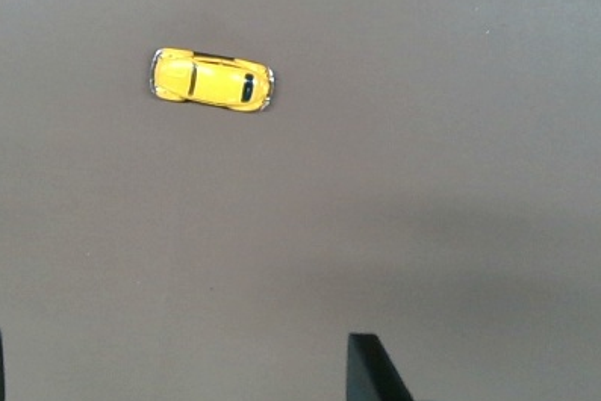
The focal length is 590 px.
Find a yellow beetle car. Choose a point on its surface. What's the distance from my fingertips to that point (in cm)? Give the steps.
Where the fingertips would meet: pixel (180, 345), depth ≈ 16.4 cm
Yellow beetle car: pixel (186, 76), depth ≈ 52.3 cm
Forward = object depth - fingertip depth = 52.3 - 16.4 = 35.9 cm
Right of the fingertips ≈ -1.8 cm
Down from the fingertips ≈ -11.0 cm
Straight-line distance = √(forward² + right² + down²) = √(35.9² + (-1.8)² + (-11.0)²) = 37.6 cm
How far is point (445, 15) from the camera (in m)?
0.537
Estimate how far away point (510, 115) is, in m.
0.549
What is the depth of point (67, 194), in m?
0.581
